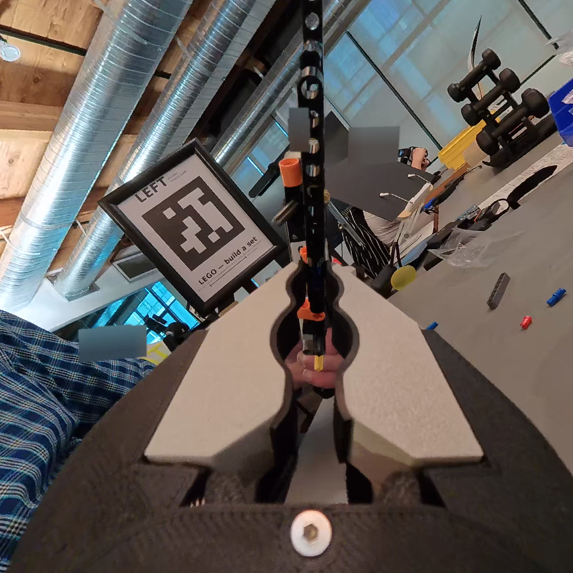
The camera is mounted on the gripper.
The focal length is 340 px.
Ranking the spot at pixel x=372, y=463 and the spot at pixel x=47, y=249 by distance from the camera, which comes out farther? spot at pixel x=47, y=249
Is the spot at pixel x=216, y=39 more than 2 metres from where the picture was taken? (Y/N) Y
Estimate the camera's range to the spot at pixel x=141, y=44. Give it in m. Just the number. 2.69
